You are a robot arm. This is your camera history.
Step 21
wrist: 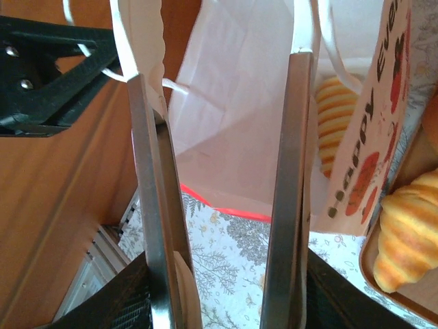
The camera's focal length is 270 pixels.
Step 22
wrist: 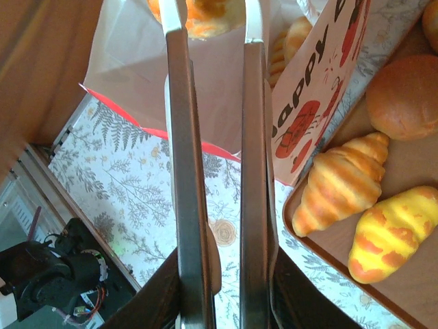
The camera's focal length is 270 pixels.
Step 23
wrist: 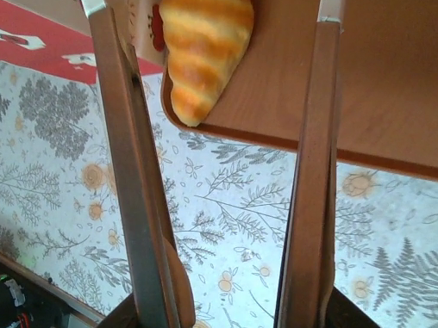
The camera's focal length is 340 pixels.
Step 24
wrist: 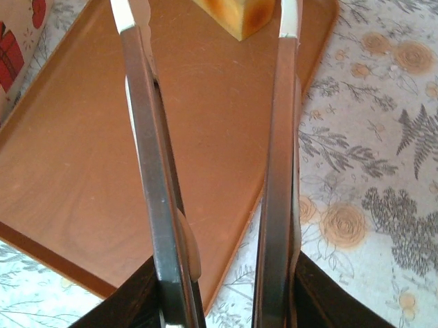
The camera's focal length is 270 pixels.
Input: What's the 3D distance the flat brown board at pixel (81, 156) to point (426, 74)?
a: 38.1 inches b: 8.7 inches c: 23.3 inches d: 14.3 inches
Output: d: 14.3 inches
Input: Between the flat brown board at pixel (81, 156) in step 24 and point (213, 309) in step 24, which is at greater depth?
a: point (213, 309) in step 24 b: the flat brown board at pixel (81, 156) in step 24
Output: b: the flat brown board at pixel (81, 156) in step 24
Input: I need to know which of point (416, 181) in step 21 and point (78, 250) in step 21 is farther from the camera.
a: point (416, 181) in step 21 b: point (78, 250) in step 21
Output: b: point (78, 250) in step 21
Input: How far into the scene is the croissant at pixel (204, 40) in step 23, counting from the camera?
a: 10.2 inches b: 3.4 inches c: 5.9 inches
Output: a: 10.2 inches
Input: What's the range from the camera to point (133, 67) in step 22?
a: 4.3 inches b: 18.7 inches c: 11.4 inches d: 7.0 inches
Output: d: 7.0 inches
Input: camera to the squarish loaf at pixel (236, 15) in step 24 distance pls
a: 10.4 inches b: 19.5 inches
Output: a: 10.4 inches
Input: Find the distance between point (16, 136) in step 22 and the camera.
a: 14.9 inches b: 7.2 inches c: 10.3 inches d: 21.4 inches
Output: d: 21.4 inches
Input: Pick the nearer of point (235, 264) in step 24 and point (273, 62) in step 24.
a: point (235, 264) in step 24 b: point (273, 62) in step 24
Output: a: point (235, 264) in step 24
